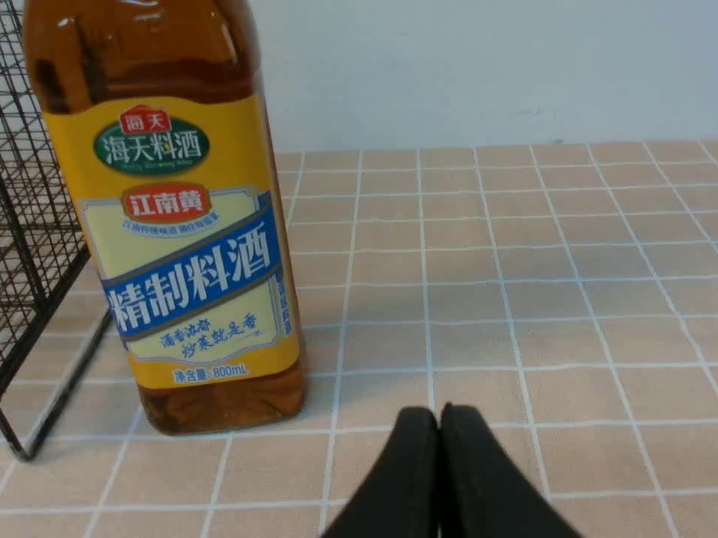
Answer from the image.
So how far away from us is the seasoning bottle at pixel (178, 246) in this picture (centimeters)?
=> About 26.1 cm.
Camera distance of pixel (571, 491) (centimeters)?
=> Roughly 28.4 cm from the viewpoint.
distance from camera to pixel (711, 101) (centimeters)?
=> Roughly 55.2 cm from the viewpoint.
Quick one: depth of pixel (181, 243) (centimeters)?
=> Close to 26.1 cm.
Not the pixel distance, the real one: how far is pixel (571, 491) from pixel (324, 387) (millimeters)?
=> approx 129 mm
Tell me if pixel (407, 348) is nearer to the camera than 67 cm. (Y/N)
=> Y
